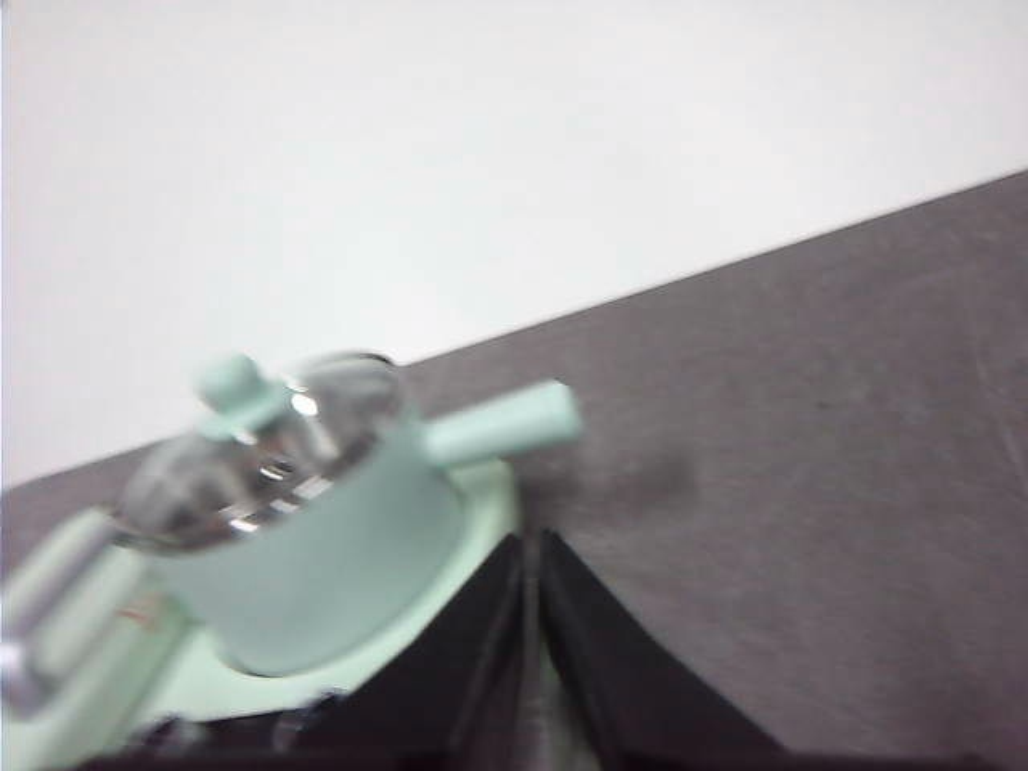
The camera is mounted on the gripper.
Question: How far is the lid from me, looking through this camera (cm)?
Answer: 37 centimeters

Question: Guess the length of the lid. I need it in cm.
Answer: 15 centimeters

